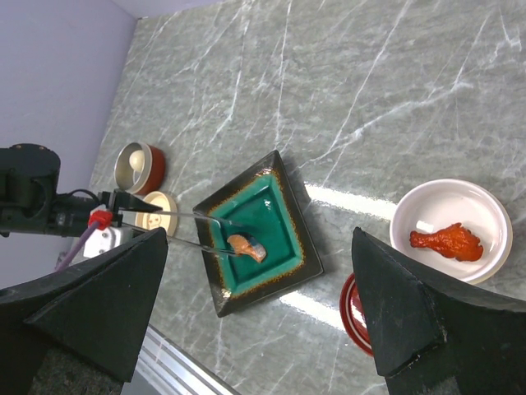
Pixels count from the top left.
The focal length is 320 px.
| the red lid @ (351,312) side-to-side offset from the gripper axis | Right: 11.2 centimetres |
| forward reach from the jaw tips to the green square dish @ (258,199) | 25.8 centimetres |
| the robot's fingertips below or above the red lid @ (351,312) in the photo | Above |
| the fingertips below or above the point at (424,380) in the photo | Above |
